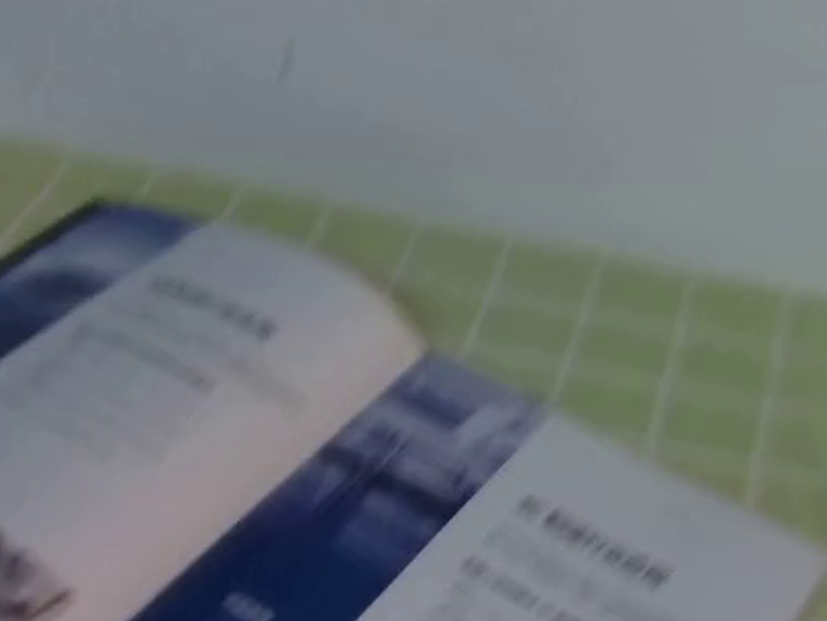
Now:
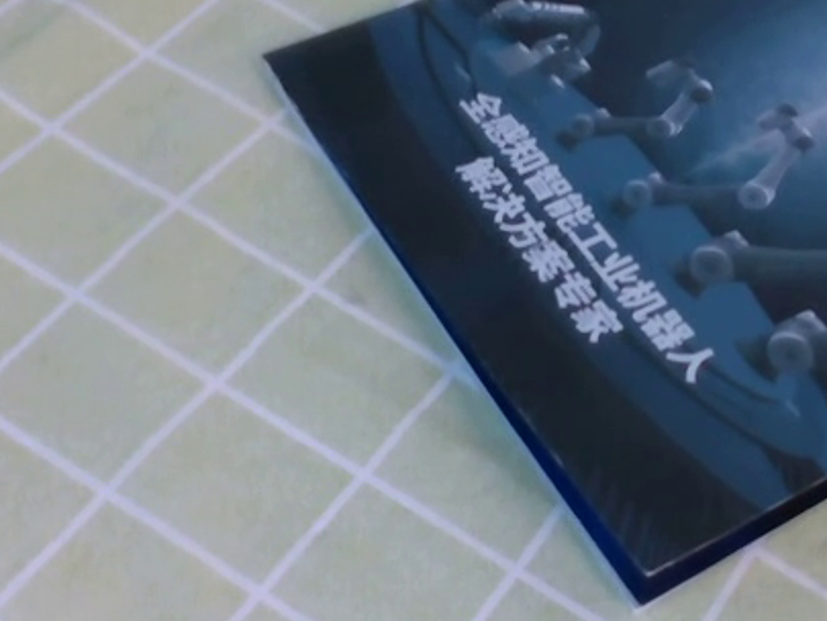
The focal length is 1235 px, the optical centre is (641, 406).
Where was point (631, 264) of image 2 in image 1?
out of view
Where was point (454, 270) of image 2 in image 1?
out of view
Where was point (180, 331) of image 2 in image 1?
out of view
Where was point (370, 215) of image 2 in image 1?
out of view
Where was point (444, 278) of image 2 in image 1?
out of view
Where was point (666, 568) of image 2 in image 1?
out of view
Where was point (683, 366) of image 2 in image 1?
out of view
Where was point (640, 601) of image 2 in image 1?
out of view
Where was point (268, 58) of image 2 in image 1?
out of view
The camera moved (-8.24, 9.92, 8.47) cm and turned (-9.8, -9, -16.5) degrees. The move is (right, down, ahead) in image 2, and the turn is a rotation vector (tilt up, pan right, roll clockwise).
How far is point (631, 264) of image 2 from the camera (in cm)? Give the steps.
In image 1: out of view, so can't triangulate
Depth ≈ 37.0 cm
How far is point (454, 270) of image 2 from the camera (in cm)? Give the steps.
In image 1: out of view, so can't triangulate
Depth ≈ 36.3 cm
